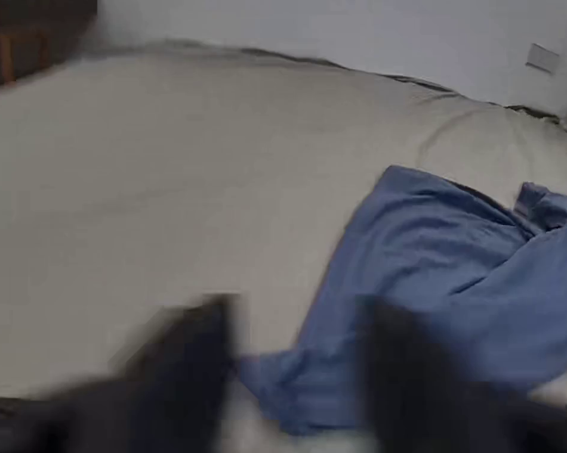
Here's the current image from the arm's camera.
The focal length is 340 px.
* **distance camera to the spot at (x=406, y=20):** 1076mm
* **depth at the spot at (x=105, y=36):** 1252mm
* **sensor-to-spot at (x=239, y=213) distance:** 408mm
